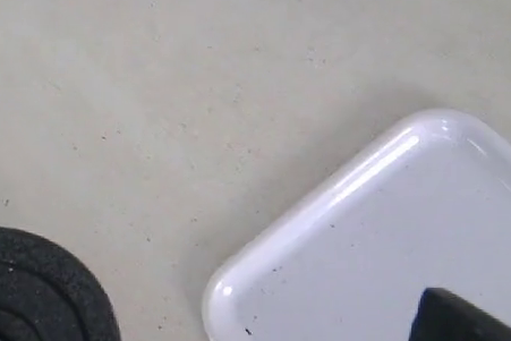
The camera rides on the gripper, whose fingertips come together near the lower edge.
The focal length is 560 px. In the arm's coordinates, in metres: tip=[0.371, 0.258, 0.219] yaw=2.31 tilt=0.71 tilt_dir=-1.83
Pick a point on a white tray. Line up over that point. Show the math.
White tray: at (440, 205)
Going straight down, the gripper lands at: (339, 316)
Error right in the image: about 0.055 m
Error up in the image: about 0.059 m
Image right, in the arm's axes = (cos(yaw), sin(yaw)) = (cos(2.31), sin(2.31)) = (-0.674, 0.739)
Image up, in the arm's axes = (-sin(yaw), cos(yaw)) = (-0.739, -0.674)
Move = error right * image right + error up * image up = 0.055 * (-0.674, 0.739) + 0.059 * (-0.739, -0.674) = (-0.081, 0.001) m
Goal = tip + move = (0.371, 0.258) + (-0.081, 0.001) = (0.290, 0.259) m
Distance to move = sqrt((-0.081)^2 + 0.001^2) = 0.081 m
Lined up already (within 0.02 m)? 0.081 >= 0.02, so no
